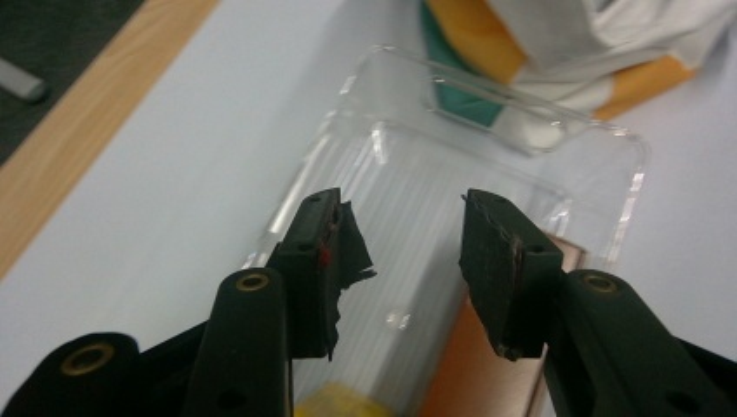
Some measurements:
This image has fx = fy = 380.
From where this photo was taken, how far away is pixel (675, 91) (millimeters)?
279 mm.
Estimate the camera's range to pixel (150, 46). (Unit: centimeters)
35 cm.
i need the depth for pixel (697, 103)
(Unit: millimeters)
275 mm.
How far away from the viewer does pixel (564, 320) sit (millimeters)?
69 mm.
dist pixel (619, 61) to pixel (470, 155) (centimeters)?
10 cm.
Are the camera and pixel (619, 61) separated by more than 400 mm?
Nope.
